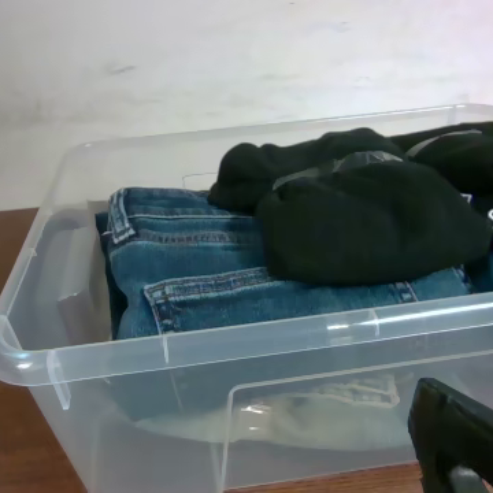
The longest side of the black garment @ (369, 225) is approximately 11.4cm.
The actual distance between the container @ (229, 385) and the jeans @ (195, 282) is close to 6.0cm.
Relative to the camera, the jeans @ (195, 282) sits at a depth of 23.8cm.
